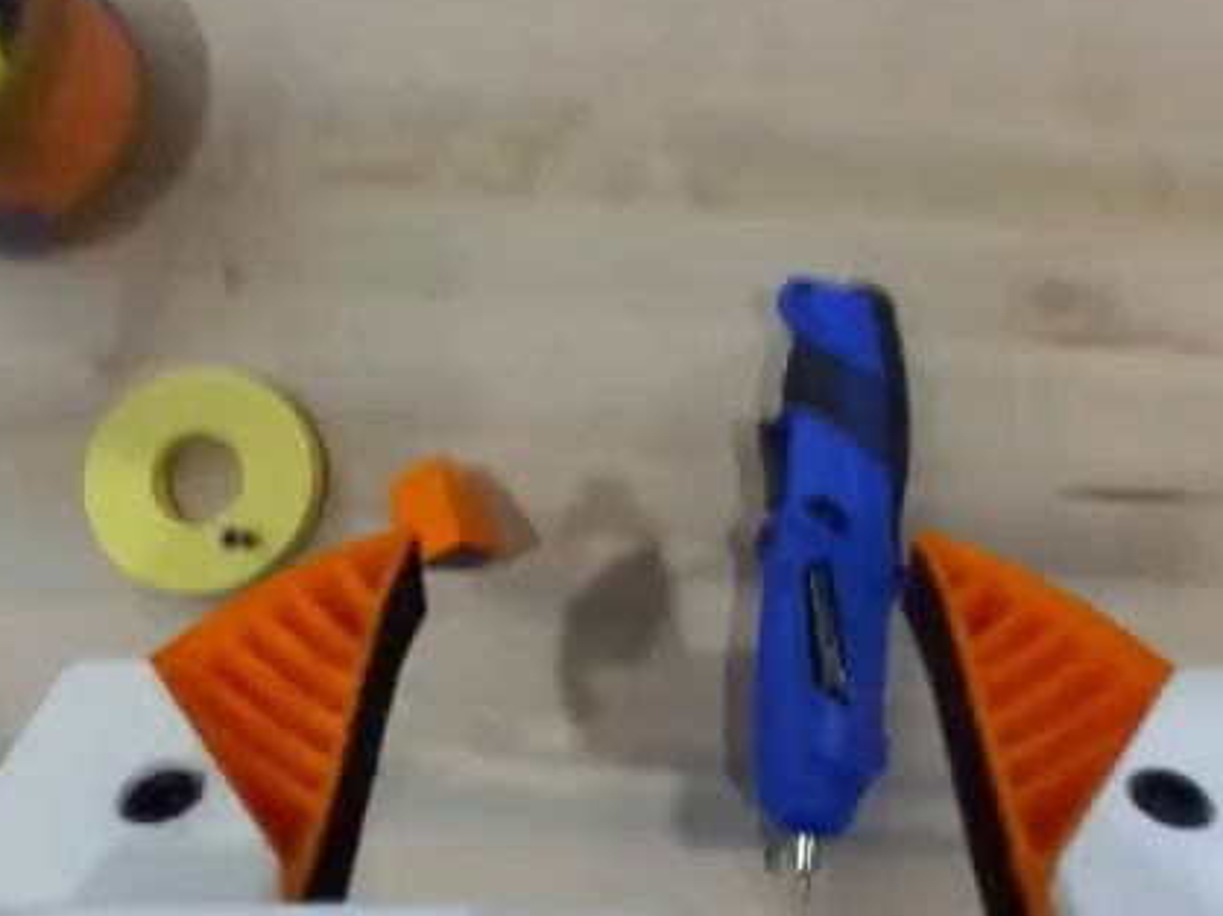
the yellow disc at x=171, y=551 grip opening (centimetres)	9
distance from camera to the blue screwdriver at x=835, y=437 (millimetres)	383
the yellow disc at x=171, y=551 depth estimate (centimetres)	41
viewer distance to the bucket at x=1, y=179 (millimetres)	375
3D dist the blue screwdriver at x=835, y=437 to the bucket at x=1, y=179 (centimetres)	31
